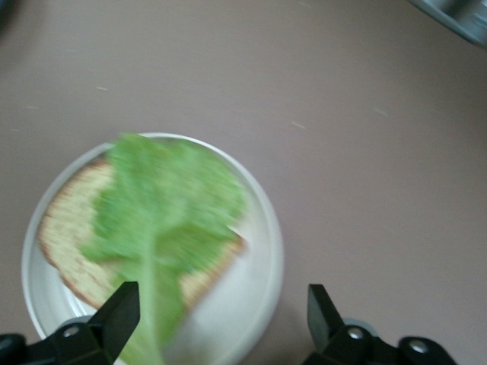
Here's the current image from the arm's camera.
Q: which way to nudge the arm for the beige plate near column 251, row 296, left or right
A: right
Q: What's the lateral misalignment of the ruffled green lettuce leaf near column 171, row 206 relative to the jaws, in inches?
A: 1.7 in left
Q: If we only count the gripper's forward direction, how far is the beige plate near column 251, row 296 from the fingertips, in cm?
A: 7.1 cm
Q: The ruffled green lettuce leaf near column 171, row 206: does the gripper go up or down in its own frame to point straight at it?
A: up
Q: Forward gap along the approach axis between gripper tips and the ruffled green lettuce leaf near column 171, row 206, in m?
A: 0.062 m
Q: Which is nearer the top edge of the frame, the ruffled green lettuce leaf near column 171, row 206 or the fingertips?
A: the ruffled green lettuce leaf near column 171, row 206
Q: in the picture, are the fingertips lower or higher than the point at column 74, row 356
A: higher
